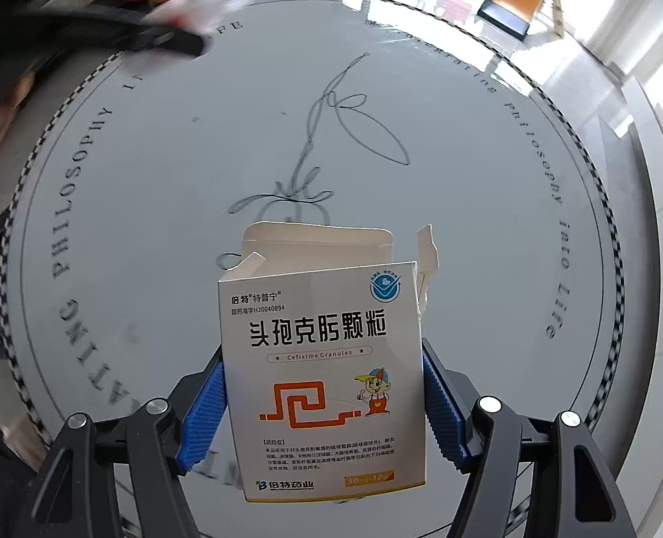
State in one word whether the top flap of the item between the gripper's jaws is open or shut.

Open

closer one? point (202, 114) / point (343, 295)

point (343, 295)

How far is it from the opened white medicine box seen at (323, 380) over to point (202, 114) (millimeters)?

253

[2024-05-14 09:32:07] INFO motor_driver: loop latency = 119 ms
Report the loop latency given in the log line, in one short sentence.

The loop latency is 119 ms.

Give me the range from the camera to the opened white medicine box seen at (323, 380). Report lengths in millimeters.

97

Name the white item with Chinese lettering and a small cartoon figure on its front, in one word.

Box

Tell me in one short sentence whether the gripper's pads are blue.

Yes, the gripper's pads are blue.

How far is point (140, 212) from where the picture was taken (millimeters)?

201

